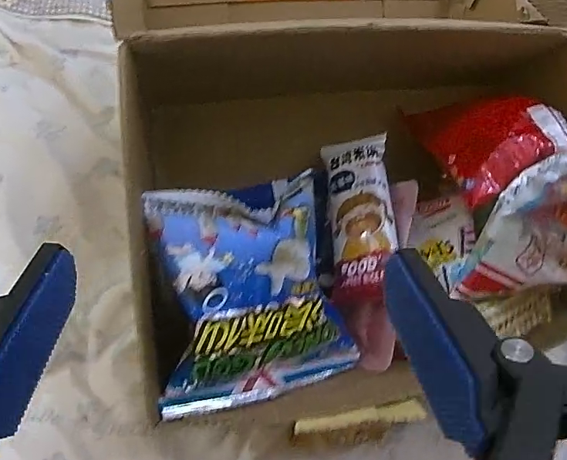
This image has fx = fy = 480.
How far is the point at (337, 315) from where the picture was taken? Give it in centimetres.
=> Around 24.9 cm.
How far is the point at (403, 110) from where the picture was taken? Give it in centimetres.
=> Around 32.4 cm.
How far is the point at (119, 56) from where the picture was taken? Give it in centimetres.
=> Around 19.7 cm.
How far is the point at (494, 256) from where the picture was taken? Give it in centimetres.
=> Around 22.6 cm.
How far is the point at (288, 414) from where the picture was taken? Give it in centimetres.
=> Around 21.0 cm.
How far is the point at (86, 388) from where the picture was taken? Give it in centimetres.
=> Around 27.4 cm.
